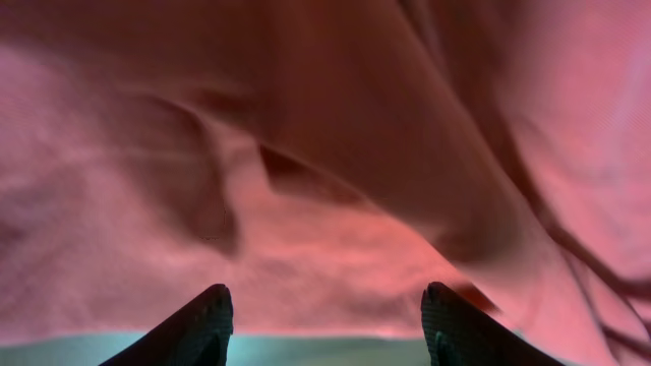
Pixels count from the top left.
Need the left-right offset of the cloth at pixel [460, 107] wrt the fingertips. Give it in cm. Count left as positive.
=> -4.0
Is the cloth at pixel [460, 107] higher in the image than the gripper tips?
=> yes
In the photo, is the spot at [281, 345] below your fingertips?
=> yes
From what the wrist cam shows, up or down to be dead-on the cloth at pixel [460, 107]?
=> up
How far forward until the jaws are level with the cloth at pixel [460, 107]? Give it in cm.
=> 2.6
